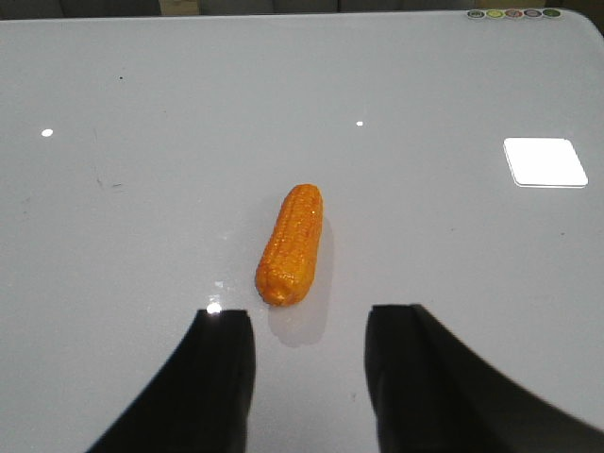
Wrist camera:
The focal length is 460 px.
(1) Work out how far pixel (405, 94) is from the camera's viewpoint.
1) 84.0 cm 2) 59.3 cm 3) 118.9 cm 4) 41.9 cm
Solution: 2
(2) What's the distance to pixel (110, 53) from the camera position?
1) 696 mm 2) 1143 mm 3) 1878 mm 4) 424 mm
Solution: 1
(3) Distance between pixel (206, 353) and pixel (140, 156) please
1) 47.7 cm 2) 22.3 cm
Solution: 1
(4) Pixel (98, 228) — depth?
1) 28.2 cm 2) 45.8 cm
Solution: 2
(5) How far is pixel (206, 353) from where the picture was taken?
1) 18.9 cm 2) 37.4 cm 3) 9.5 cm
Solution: 3
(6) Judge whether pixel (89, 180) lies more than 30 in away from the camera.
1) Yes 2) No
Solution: 2
